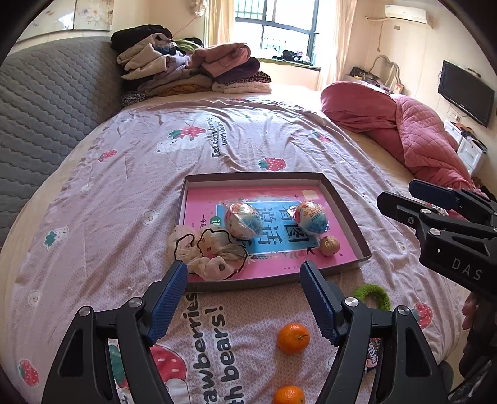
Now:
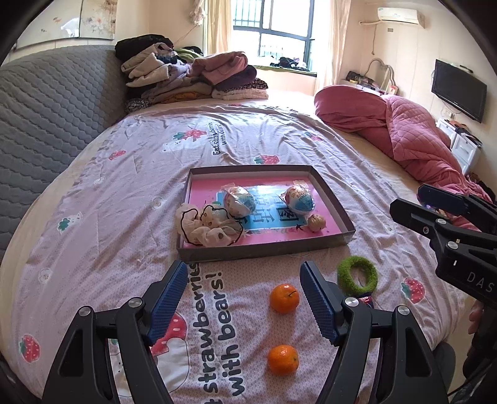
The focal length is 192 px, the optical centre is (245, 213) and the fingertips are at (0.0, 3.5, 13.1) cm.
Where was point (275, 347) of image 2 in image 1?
[281, 389]
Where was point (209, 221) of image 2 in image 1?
[207, 246]
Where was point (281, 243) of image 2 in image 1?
[291, 275]
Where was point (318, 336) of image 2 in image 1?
[325, 373]
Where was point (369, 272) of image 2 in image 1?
[382, 302]
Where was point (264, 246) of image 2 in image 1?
[271, 278]
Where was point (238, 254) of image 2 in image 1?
[241, 286]
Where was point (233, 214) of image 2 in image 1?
[236, 236]
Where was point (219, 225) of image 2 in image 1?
[219, 251]
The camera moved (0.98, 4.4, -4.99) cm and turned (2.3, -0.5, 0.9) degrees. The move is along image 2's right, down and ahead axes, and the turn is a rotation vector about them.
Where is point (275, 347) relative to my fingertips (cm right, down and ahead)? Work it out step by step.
Match in image 1: (281, 389)
Lens distortion: too large to triangulate
Depth ≈ 18.3 cm
Right of the camera ≈ 3.6 cm
Down from the camera ≈ 15.8 cm
From the fingertips = (right, down, depth) - fingertips = (3.6, 15.8, 18.3) - (0.0, 3.5, 13.1) = (3.6, 12.3, 5.2) cm
Between the fingers? no
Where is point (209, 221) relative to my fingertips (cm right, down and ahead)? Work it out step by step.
Match in image 1: (207, 246)
Lens distortion: small
Without the rotation = (207, 246) rotated by (-2.3, 0.5, -0.9) degrees = (209, 255)
Parallax in y = 255 - 221 = 34 px
Pixels from centre = 255 - 213 = 42 px
Depth = (focal length · move down - pixels from centre · move ahead) / parallax = (192 · 4.4 - 42 · (-4.99)) / 34 = (844.8 - (-209.58)) / 34 = 1054.38 / 34 = 31.0 cm
Right of the camera = (x - centre x) · depth / focal length = (209 - 245) · 31.0 / 192 = -5.8 cm
Down from the camera = (y - centre y) · depth / focal length = (221 - 213) · 31.0 / 192 = 1.3 cm
From the fingertips = (right, down, depth) - fingertips = (-5.8, 1.3, 31.0) - (0.0, 3.5, 13.1) = (-5.8, -2.2, 17.9) cm
Between the fingers? no
